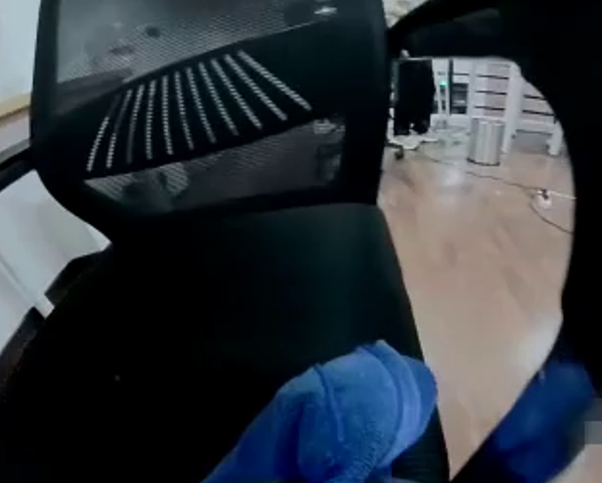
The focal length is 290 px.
How far are the point at (469, 451) and the point at (465, 221) from each other?
1: 7.499 m
2: 1.036 m
3: 2.004 m
4: 3.876 m
2
Depth order question: does the point at (475, 221) come after the point at (469, 451) going away from the camera?
1: Yes
2: No
1
How far from the point at (475, 221) is the point at (271, 331)?
1: 1.279 m
2: 2.678 m
1
What's the range from the camera to the point at (222, 169)?
1: 0.691 m
2: 0.400 m
2
